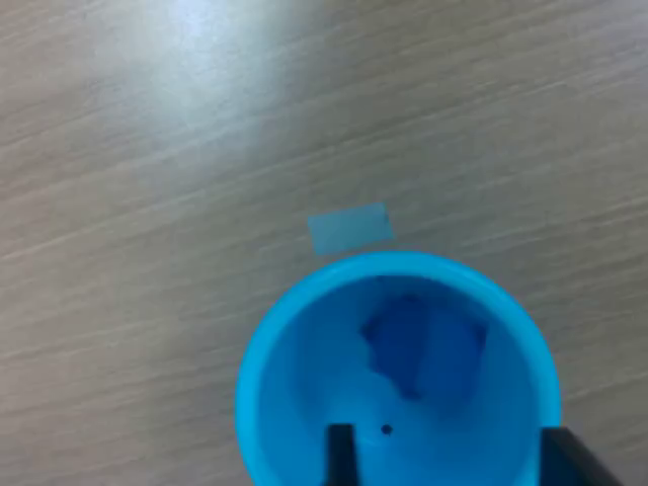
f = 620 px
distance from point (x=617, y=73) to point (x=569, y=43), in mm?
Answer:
Somewhere around 22 millimeters.
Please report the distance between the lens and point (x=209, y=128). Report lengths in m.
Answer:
About 0.257 meters from the camera.
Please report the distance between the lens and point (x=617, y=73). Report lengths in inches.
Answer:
Looks like 9.8 inches.
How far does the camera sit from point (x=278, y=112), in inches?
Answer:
10.1 inches from the camera.
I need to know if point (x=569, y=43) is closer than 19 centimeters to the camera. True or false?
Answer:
False.
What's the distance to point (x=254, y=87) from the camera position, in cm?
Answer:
Roughly 25.4 centimeters.
